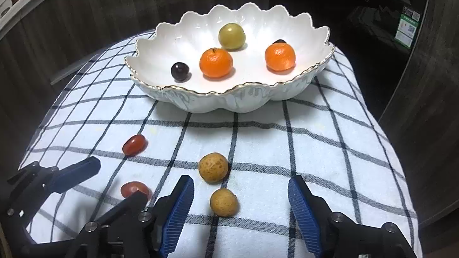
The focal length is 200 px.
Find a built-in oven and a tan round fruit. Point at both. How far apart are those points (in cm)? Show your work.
Built-in oven: pixel (371, 2), depth: about 31.1 cm
Tan round fruit: pixel (214, 167), depth: about 16.2 cm
Offset across the image: about 46.1 cm
Depth offset = 31.1 - 16.2 = 14.9 cm
Straight-line distance = sqrt(offset across the image^2 + depth offset^2) = sqrt(46.1^2 + 14.9^2) = 48.4 cm
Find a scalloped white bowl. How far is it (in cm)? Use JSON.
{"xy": [251, 85], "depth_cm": 15.4}
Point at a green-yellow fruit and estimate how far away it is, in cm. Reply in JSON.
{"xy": [231, 35], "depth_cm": 30.6}
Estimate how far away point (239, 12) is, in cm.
34.5
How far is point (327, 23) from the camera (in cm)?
48.4
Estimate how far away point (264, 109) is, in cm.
23.3
